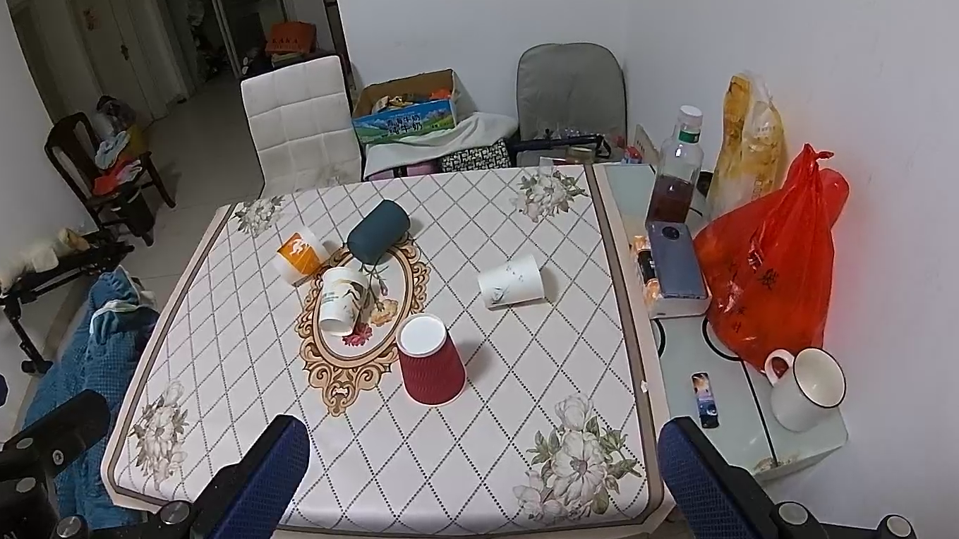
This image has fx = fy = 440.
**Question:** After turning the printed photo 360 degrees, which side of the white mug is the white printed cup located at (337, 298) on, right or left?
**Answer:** left

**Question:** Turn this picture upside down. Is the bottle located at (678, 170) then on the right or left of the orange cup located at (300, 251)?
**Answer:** left

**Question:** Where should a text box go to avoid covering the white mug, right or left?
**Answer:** left

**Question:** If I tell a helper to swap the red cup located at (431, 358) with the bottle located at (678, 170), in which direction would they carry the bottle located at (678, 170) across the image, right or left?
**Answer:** left

